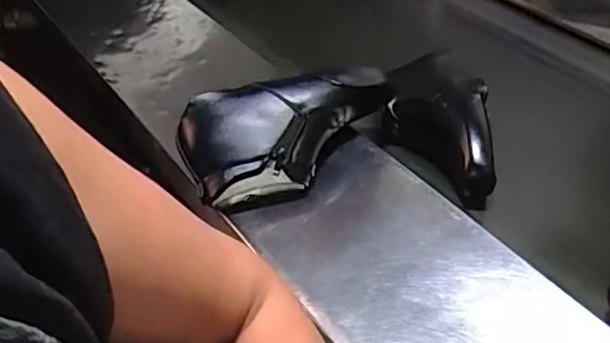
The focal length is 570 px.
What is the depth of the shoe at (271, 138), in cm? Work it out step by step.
Opposite edges: (176, 144), (392, 93)
Real size across the line of sight ≈ 27.5 cm
Apparent size = √((392 - 176)² + (144 - 93)²) = 222 px
Depth = focal length · real size / apparent size = 570 · 27.5 / 222 = 70.6 cm
